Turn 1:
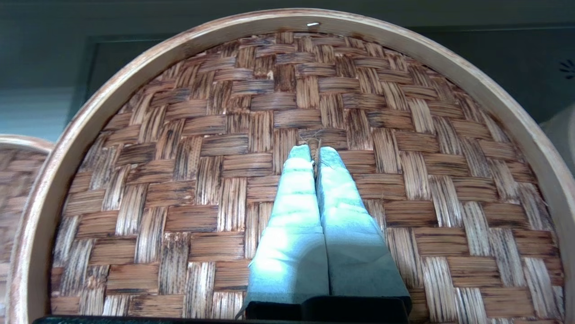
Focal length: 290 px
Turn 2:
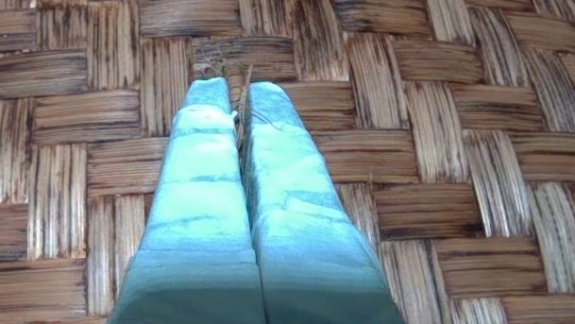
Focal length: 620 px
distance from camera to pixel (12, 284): 12.9 cm
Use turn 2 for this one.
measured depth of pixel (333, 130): 15.7 cm
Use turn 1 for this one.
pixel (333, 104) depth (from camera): 17.0 cm
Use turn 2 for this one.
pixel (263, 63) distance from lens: 16.2 cm
